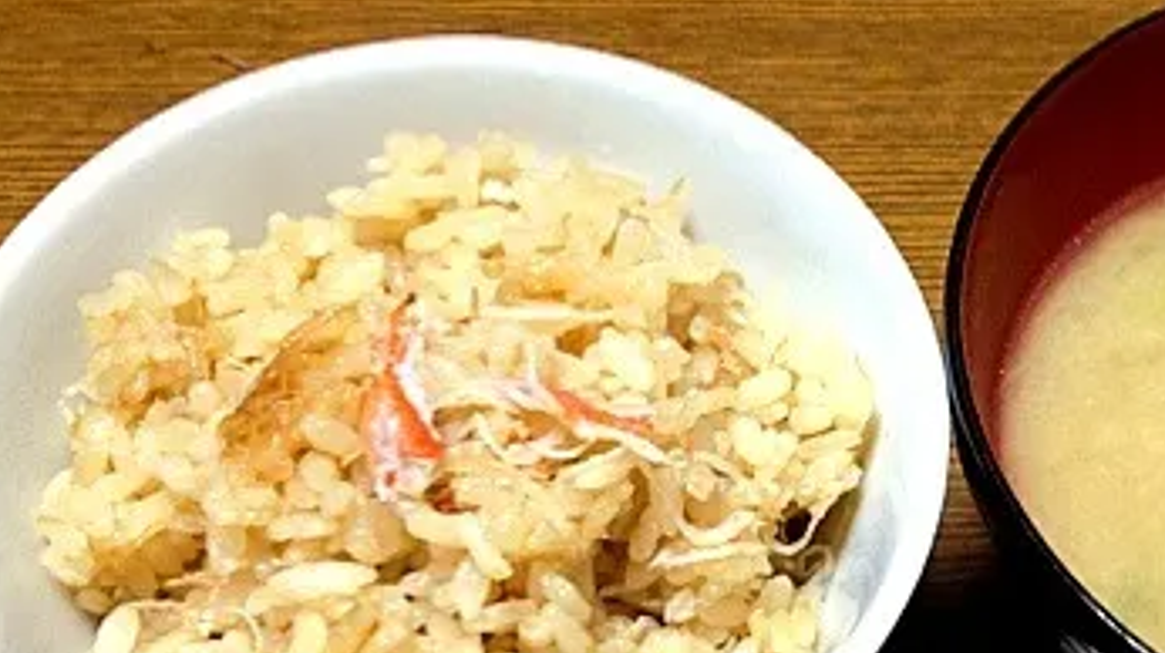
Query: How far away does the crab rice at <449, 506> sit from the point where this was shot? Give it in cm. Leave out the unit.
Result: 34.2
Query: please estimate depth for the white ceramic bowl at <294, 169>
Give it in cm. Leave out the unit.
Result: 37.9
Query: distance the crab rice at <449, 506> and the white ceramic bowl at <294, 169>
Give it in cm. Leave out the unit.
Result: 6.1
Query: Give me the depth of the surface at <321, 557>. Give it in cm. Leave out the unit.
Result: 34.2
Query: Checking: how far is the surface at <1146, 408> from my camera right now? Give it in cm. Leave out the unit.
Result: 38.0
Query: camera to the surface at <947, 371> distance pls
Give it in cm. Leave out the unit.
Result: 35.2
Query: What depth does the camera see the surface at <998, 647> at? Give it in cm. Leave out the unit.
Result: 38.9
